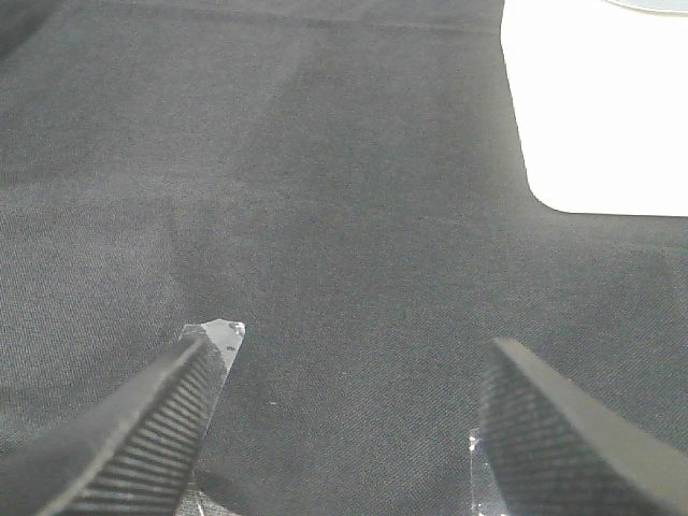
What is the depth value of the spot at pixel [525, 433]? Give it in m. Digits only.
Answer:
0.100
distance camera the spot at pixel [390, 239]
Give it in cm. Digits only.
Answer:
44.1
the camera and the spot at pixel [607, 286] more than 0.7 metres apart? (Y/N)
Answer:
N
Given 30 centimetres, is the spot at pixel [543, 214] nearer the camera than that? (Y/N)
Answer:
N
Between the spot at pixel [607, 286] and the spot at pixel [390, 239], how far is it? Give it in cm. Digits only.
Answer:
16.6
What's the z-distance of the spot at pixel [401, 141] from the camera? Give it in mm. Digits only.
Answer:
514
